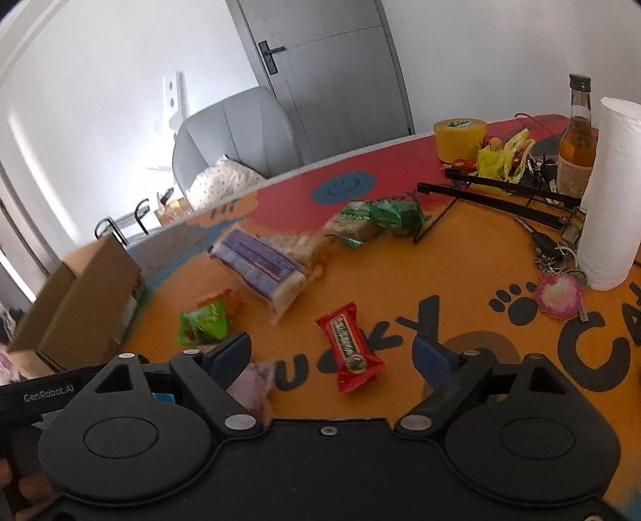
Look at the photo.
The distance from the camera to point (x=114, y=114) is one hundred fifty centimetres.
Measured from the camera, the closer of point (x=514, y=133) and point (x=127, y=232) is point (x=514, y=133).
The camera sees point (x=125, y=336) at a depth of thirty-two centimetres.
